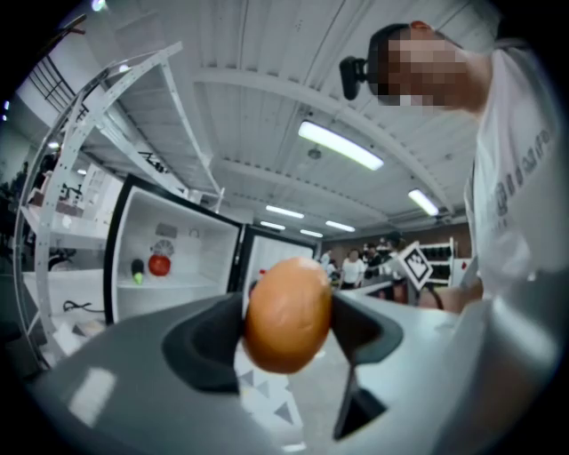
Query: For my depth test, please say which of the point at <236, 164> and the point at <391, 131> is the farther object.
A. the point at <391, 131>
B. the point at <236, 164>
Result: B. the point at <236, 164>
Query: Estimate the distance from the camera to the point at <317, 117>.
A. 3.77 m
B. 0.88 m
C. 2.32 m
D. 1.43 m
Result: D. 1.43 m
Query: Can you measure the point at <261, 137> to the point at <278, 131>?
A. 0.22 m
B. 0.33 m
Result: B. 0.33 m
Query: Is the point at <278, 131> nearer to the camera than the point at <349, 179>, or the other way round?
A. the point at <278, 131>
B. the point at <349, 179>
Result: A. the point at <278, 131>
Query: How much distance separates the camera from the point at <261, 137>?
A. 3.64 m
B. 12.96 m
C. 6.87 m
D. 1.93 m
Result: D. 1.93 m
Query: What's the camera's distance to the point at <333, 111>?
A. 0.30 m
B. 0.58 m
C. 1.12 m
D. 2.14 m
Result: C. 1.12 m
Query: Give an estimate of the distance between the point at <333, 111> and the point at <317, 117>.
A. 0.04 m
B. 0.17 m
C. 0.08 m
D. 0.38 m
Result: D. 0.38 m
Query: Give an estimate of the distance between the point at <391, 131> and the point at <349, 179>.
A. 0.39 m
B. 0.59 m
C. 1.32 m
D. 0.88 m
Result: C. 1.32 m
